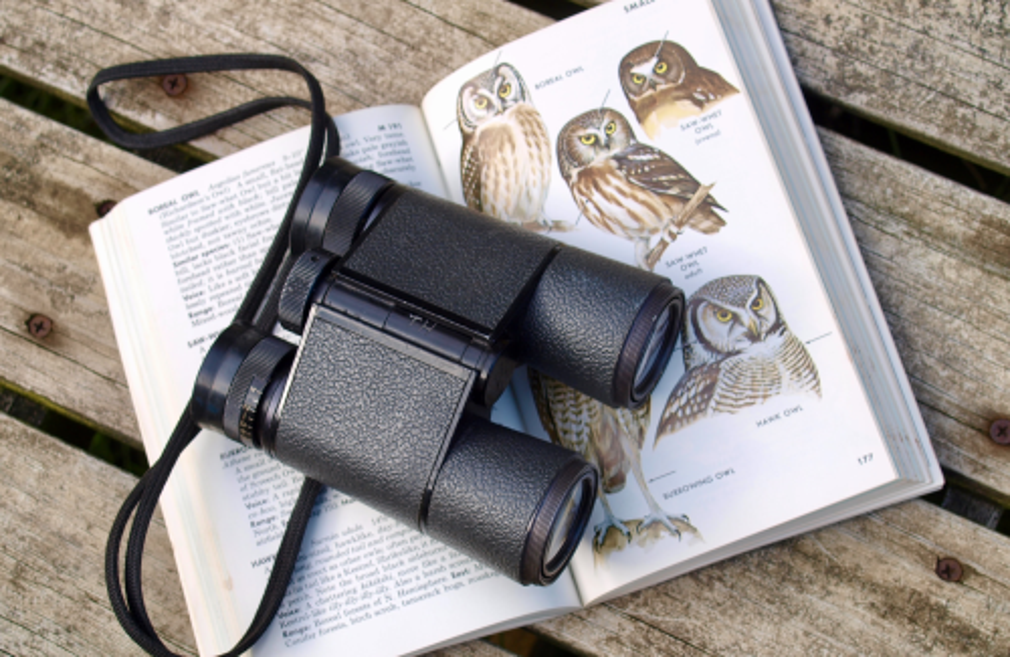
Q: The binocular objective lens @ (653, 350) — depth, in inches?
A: 13.0 inches
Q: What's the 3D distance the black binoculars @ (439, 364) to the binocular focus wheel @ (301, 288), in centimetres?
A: 4.7 centimetres
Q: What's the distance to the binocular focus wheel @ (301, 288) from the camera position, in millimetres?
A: 325 millimetres
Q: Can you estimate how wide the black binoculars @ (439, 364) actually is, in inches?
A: 4.6 inches
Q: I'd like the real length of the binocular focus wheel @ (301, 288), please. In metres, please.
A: 0.024 metres
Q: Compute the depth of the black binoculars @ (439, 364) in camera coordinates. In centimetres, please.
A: 31.1 centimetres
